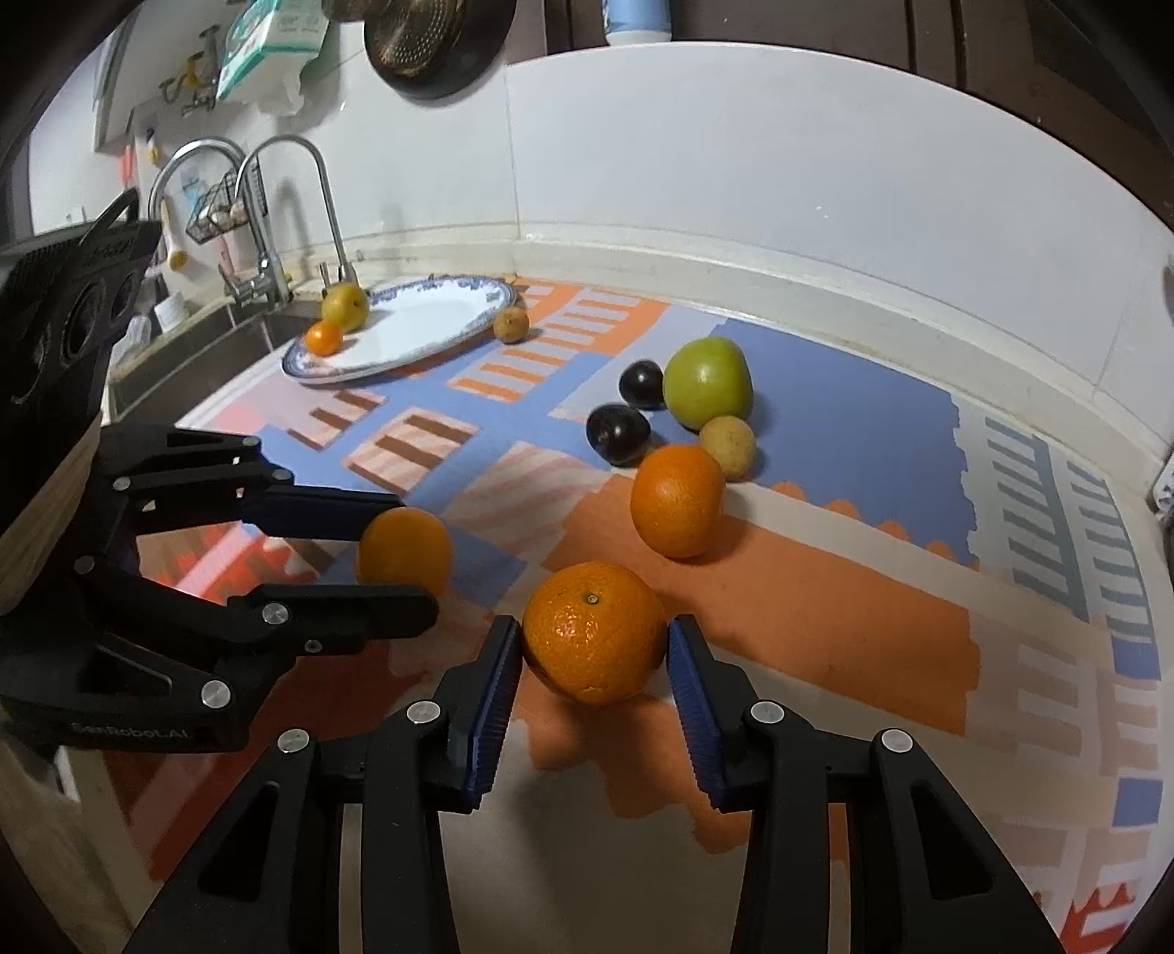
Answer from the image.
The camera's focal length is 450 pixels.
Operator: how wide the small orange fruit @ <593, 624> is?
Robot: 38 millimetres.
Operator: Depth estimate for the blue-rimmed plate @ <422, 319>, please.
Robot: 368 millimetres.
